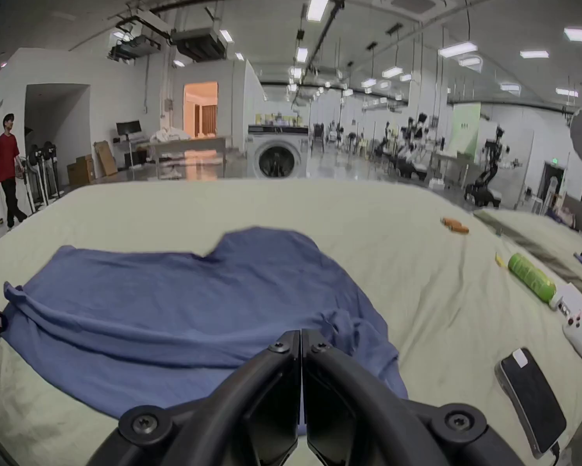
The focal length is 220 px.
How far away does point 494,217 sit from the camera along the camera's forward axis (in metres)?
1.094

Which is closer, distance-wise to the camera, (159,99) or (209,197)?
(209,197)

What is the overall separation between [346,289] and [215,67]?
749.9 cm

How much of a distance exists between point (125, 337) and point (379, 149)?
8369mm

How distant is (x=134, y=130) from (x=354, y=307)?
660.3 centimetres

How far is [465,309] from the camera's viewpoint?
0.271 metres

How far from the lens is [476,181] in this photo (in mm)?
2978

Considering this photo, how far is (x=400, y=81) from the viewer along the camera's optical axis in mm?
6410

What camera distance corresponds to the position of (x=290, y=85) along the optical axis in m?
6.976

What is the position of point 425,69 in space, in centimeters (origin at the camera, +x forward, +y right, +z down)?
(471.1, 399.7, -502.7)

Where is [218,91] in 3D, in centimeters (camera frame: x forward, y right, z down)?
(566.0, -226.8, -426.4)

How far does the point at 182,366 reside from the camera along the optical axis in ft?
0.675

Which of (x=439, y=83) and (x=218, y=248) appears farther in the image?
(x=439, y=83)

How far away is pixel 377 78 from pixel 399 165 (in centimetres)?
488.4

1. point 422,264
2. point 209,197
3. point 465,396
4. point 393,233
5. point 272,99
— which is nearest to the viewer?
point 465,396

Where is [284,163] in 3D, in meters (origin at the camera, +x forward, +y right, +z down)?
(2.203, -0.075, -0.713)

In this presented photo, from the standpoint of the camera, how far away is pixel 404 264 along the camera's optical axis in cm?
39.3

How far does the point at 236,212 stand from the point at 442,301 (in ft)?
1.749

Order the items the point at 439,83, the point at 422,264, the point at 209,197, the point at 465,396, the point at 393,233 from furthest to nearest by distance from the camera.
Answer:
the point at 439,83 > the point at 209,197 > the point at 393,233 > the point at 422,264 > the point at 465,396

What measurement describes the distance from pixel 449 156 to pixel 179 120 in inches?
294.36

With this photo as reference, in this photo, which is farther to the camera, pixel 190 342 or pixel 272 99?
pixel 272 99

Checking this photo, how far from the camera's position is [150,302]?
0.287 meters

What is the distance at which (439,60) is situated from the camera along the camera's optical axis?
14.614 feet
